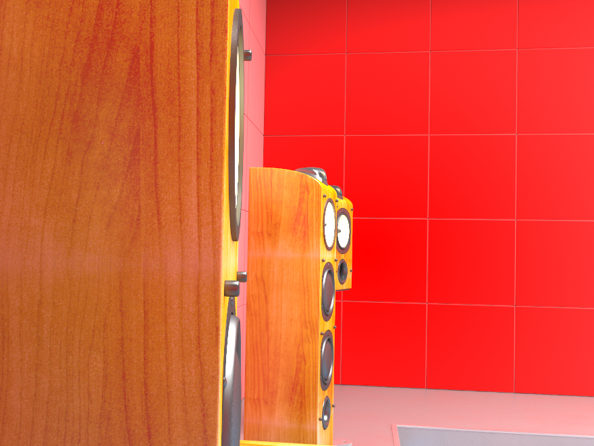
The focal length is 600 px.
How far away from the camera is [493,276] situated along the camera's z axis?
3.49 metres

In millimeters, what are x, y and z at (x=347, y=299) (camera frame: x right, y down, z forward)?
(302, 460, 3585)

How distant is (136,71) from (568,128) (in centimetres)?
359

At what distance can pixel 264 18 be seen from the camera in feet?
12.0

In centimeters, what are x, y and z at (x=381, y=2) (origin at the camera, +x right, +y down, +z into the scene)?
(51, -133, 365)

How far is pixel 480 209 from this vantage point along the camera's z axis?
139 inches

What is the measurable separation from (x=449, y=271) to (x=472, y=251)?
0.18m

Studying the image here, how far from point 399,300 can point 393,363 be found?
1.24ft

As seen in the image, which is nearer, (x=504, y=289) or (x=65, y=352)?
(x=65, y=352)

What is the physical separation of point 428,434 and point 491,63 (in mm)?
2151

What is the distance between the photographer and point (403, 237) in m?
3.57

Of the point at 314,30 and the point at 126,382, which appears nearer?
the point at 126,382

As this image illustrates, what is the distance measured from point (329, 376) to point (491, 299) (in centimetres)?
193

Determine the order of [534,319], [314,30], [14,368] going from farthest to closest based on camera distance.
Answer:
[314,30]
[534,319]
[14,368]

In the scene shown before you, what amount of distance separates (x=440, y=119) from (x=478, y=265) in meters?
0.89

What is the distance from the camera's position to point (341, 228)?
241cm

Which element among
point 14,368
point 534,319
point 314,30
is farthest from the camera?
point 314,30

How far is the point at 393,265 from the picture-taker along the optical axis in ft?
11.7

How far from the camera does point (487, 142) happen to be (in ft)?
11.6

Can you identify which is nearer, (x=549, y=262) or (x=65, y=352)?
(x=65, y=352)

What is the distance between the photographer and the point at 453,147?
356cm

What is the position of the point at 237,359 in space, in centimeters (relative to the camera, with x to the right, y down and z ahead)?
(-4, 10, 42)

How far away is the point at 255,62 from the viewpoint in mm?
3406
